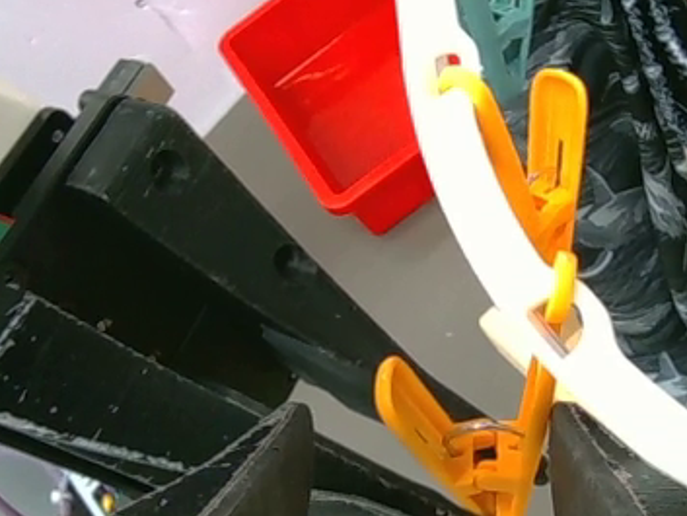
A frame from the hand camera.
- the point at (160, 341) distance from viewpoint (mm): 170
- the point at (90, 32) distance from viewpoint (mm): 823
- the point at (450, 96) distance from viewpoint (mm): 149
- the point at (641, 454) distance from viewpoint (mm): 105
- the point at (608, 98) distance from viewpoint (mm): 317
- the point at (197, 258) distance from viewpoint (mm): 153
